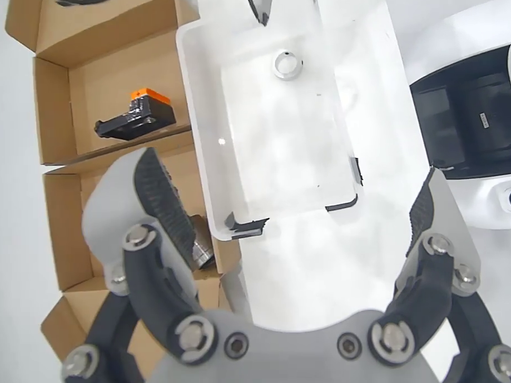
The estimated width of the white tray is 0.218 metres.
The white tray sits 0.424 metres from the camera.
